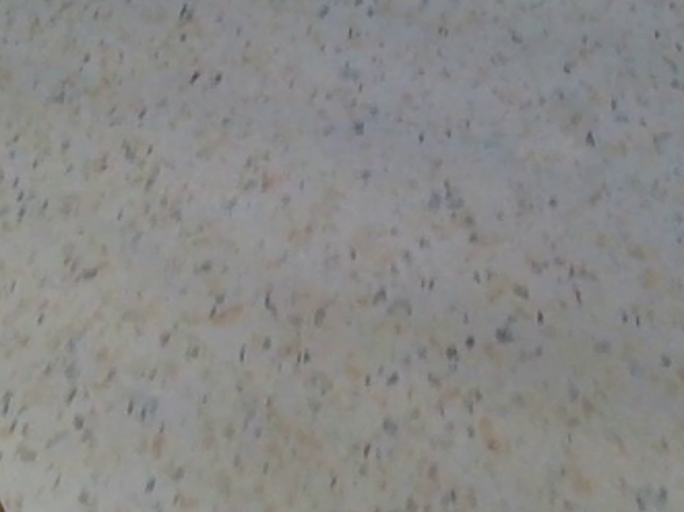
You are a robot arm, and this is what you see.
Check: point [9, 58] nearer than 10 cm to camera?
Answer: No.
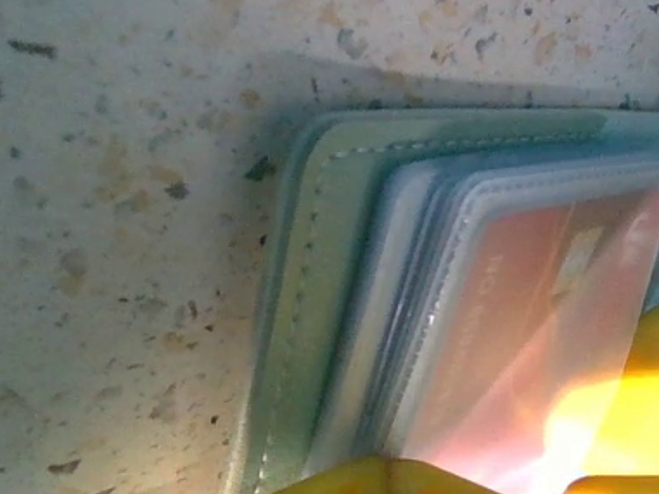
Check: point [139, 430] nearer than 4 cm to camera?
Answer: No.
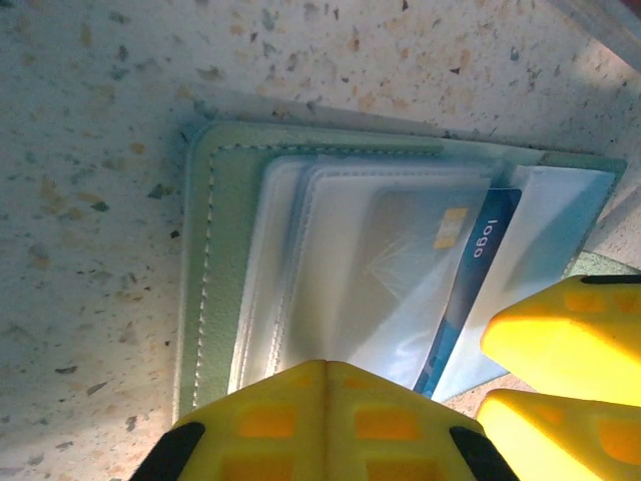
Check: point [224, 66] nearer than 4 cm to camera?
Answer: No.
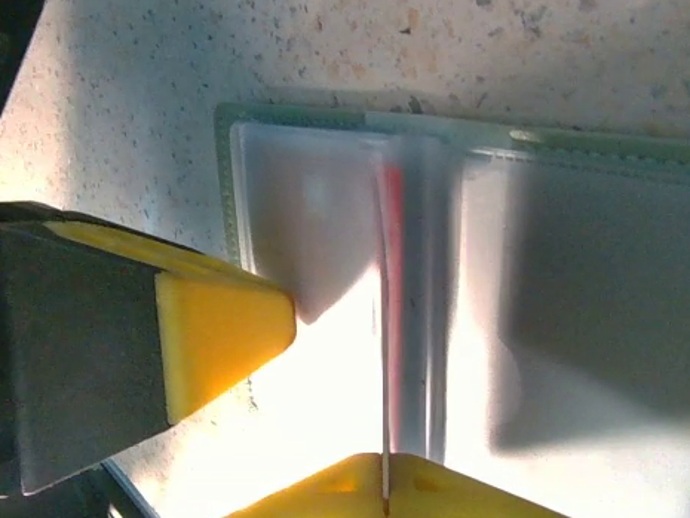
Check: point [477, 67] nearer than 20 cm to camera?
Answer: Yes.
